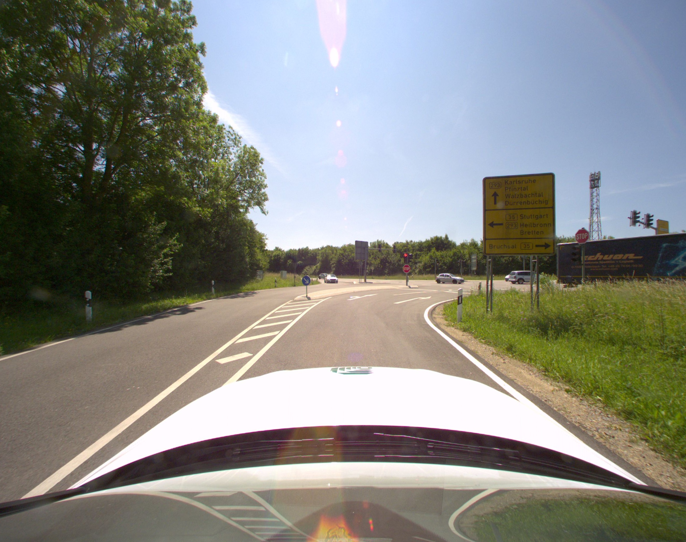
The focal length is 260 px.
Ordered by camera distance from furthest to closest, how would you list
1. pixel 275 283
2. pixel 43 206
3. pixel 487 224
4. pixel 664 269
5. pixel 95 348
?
1. pixel 275 283
2. pixel 664 269
3. pixel 43 206
4. pixel 487 224
5. pixel 95 348

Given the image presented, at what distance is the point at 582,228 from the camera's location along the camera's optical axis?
1577 centimetres

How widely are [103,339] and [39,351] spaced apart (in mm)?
1039

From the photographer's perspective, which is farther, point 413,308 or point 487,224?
point 413,308

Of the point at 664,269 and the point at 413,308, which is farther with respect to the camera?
the point at 664,269

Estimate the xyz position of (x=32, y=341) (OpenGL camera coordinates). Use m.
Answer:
(-7.25, -1.63, -5.89)

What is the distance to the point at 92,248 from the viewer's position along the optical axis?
11785 millimetres

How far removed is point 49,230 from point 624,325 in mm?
17222

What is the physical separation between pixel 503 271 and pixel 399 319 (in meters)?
66.1

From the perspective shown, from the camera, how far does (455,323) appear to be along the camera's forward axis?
7.39 metres

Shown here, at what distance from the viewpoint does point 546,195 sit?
25.8ft

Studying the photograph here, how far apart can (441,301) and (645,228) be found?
24.9 m

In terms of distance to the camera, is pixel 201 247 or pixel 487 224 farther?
pixel 201 247

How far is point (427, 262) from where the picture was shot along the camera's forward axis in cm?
6974

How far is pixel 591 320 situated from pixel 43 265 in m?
17.2

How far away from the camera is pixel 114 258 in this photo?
12.4 meters

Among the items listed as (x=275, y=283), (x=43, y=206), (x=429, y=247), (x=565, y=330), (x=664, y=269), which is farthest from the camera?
(x=429, y=247)

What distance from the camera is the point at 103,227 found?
11254 millimetres

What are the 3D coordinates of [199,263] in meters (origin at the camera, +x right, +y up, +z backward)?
(-11.16, 0.46, -19.25)

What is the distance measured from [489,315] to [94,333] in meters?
10.9

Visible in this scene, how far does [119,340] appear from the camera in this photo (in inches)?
234

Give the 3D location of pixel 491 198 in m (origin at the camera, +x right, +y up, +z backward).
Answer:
(4.59, 2.25, -8.22)

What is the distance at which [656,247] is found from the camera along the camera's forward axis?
16.8 metres
